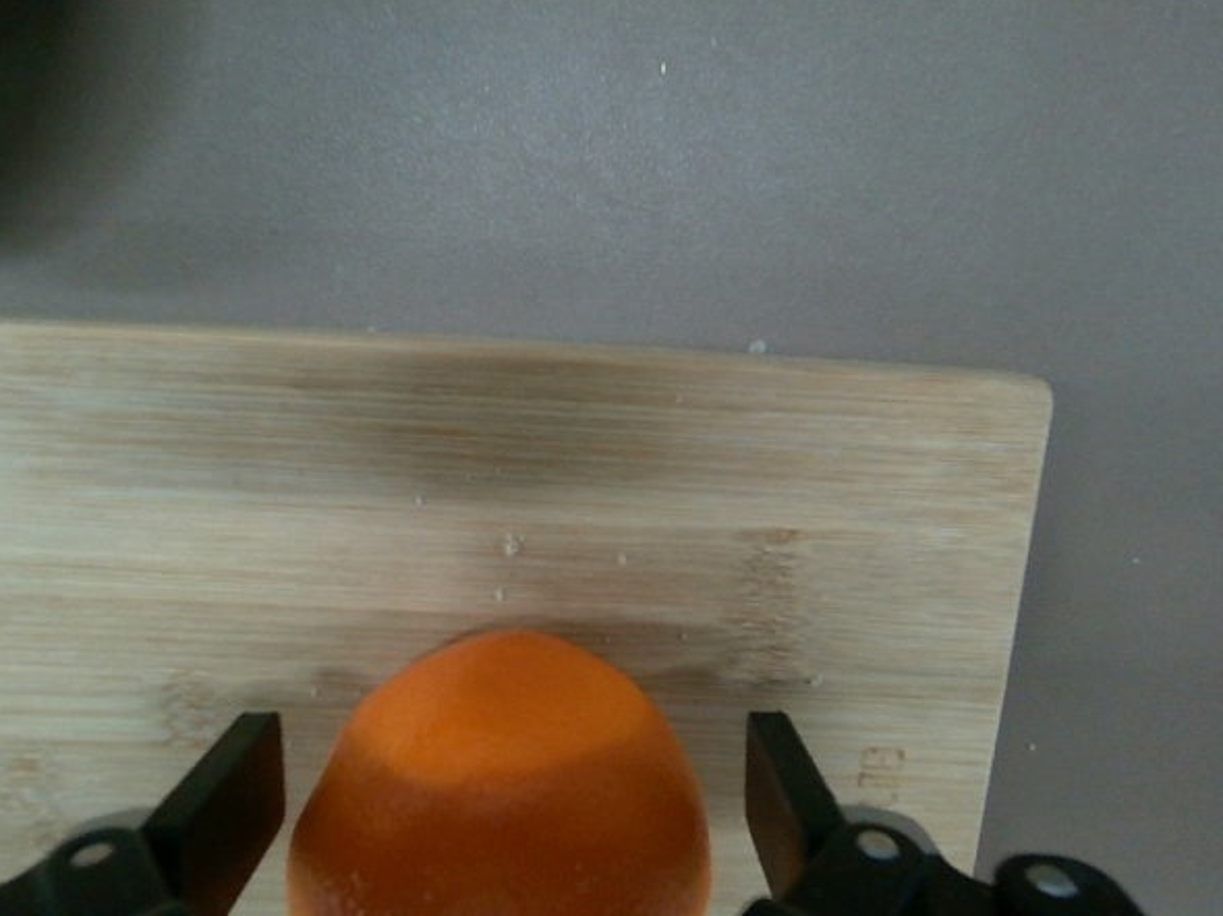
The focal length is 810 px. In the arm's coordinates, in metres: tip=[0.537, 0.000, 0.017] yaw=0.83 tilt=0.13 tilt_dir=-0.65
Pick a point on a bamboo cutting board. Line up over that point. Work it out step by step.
Bamboo cutting board: pixel (519, 461)
Going straight down, the gripper lands at: (515, 730)
Offset right in the picture ≈ 0.002 m
Offset up in the picture ≈ 0.053 m
Picture right, in the arm's axes = (cos(yaw), sin(yaw)) = (cos(0.83), sin(0.83)) = (0.675, 0.738)
Picture up, in the arm's axes = (-sin(yaw), cos(yaw)) = (-0.738, 0.675)
Move = offset right · picture right + offset up · picture up = 0.002 · (0.675, 0.738) + 0.053 · (-0.738, 0.675) = (-0.038, 0.037) m
Target = tip + move = (0.537, 0.000) + (-0.038, 0.037) = (0.499, 0.037) m
Length of the move = √((-0.038)² + 0.037²) = 0.053 m
Lined up before the move (within 0.02 m)? 0.053 ≥ 0.02, so no
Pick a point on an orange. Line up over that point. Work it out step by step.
Orange: pixel (498, 782)
Going straight down, the gripper lands at: (515, 730)
Offset right in the picture ≈ -0.001 m
Offset up in the picture ≈ 0.014 m (measured in the arm's xy plane; from this camera angle, the point appears below the landing spot)
Picture right, in the arm's axes = (cos(yaw), sin(yaw)) = (cos(0.83), sin(0.83)) = (0.675, 0.738)
Picture up, in the arm's axes = (-sin(yaw), cos(yaw)) = (-0.738, 0.675)
Move = offset right · picture right + offset up · picture up = -0.001 · (0.675, 0.738) + 0.014 · (-0.738, 0.675) = (-0.011, 0.009) m
Target = tip + move = (0.537, 0.000) + (-0.011, 0.009) = (0.526, 0.009) m
Length of the move = √((-0.011)² + 0.009²) = 0.014 m
Lined up before the move (within 0.02 m)? 0.014 < 0.02, so yes
